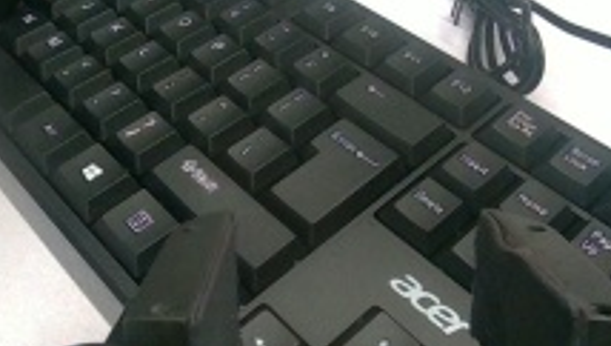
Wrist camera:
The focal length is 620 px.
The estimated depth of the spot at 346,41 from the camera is 20.6 cm.
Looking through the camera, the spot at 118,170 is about 17.2 cm away.
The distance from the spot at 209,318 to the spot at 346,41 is 14.4 cm.
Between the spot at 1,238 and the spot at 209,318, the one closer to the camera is the spot at 209,318.
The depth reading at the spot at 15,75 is 20.3 cm.
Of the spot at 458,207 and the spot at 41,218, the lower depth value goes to the spot at 458,207.
